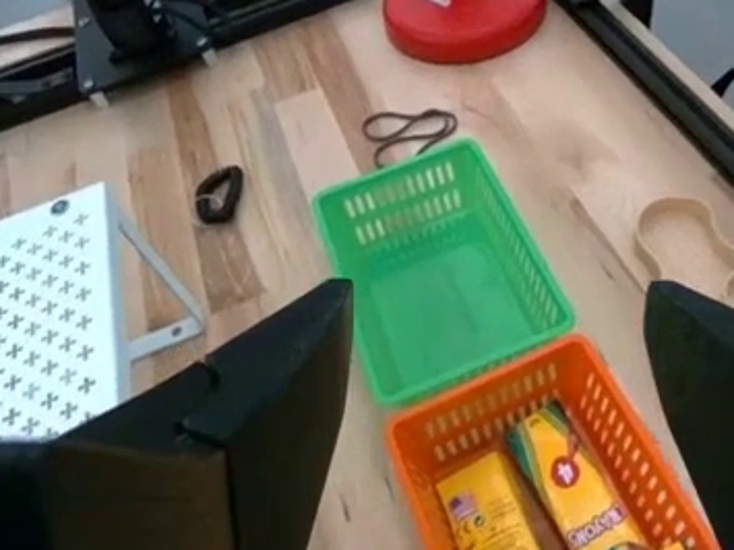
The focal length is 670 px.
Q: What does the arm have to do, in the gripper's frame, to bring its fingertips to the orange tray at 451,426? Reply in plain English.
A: 3mm to the left, 182mm down and 189mm forward from the fingertips.
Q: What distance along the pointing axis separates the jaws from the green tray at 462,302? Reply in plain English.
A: About 283mm along the axis.
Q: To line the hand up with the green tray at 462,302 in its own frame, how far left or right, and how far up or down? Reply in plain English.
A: The alignment correction needed for the green tray at 462,302 in the gripper's frame is 5mm to the right and 162mm down.
